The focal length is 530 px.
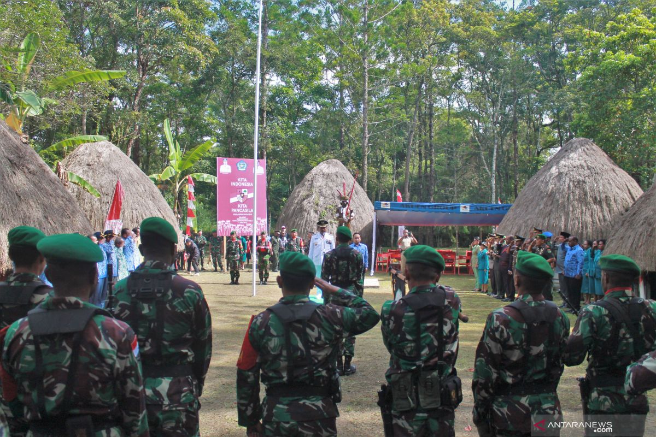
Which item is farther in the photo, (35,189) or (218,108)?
(218,108)

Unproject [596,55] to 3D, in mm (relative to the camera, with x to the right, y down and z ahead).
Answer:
(11050, -6724, 21703)

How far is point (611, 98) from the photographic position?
2073 centimetres

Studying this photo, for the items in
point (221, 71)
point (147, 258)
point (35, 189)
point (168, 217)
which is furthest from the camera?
point (221, 71)

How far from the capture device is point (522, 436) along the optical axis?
3314mm

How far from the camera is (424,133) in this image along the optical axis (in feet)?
140

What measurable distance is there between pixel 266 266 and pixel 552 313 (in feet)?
50.2

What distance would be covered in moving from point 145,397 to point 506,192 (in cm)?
4014

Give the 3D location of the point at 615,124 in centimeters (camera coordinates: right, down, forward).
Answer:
(1163, -382, 2131)

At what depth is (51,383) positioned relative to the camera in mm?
2314

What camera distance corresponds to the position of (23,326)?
2410mm

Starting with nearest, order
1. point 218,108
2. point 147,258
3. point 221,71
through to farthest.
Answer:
point 147,258
point 221,71
point 218,108

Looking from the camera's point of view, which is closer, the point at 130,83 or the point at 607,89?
the point at 607,89

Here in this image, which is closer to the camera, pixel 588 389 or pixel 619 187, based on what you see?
pixel 588 389

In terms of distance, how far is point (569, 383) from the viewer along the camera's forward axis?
702 cm

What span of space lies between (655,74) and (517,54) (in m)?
17.4

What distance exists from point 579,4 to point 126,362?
3863 cm

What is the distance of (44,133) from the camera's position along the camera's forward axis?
2738 cm

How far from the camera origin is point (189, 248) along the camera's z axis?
21750mm

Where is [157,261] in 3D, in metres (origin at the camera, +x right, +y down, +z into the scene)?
(-1.08, 0.28, 3.34)

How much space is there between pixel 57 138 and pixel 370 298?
67.4ft

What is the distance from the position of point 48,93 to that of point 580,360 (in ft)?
57.6

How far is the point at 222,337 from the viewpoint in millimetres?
9648
